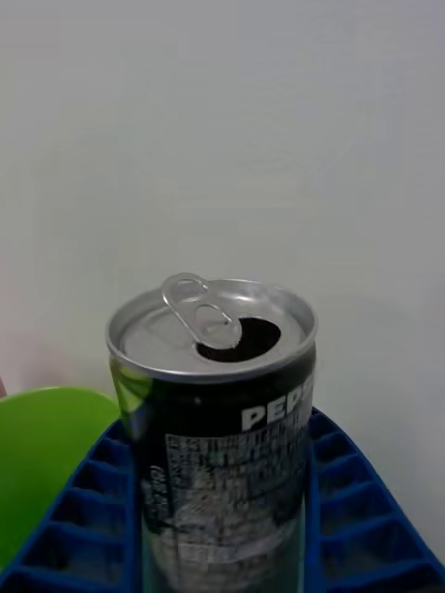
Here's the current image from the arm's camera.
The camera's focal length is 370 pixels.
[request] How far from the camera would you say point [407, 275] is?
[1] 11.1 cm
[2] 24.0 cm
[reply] [2]
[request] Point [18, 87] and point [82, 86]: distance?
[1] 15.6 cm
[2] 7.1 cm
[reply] [2]
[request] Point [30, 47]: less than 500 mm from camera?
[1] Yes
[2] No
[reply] [1]
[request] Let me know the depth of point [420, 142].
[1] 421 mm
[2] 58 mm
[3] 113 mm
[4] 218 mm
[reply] [4]
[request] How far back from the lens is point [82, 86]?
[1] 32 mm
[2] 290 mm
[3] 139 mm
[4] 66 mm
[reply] [2]
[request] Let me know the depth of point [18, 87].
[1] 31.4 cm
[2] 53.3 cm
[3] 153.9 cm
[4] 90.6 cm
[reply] [1]
